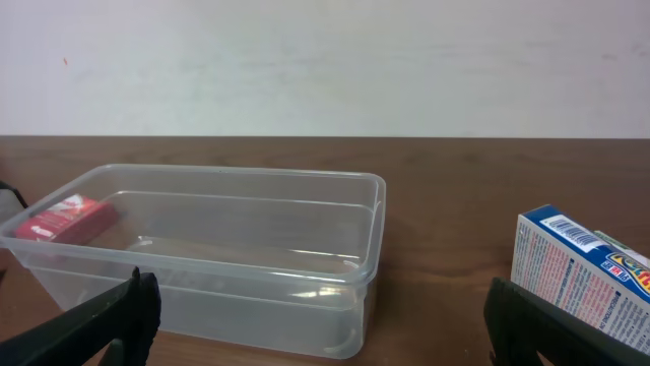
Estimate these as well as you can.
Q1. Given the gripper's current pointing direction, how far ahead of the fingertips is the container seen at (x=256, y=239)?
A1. Roughly 0.228 meters ahead of the tips.

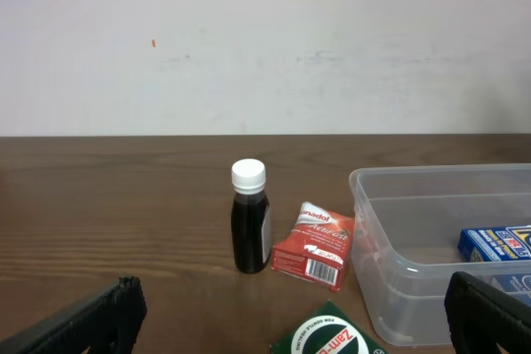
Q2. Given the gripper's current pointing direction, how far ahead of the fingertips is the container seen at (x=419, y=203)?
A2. Roughly 0.204 meters ahead of the tips.

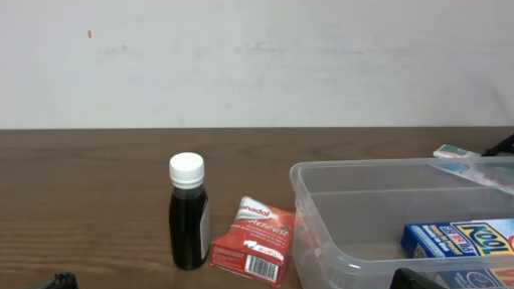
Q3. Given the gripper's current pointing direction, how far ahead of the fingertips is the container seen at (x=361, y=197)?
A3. Roughly 0.204 meters ahead of the tips.

